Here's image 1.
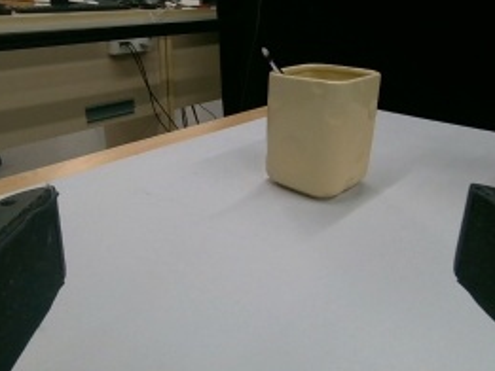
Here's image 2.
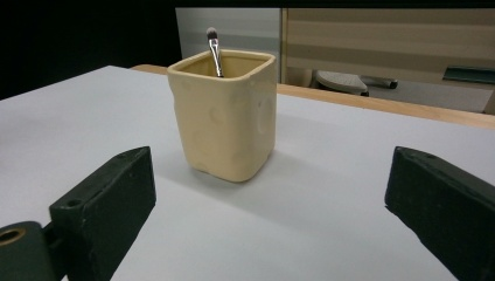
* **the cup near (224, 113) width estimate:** 0.094 m
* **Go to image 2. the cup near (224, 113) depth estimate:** 0.203 m
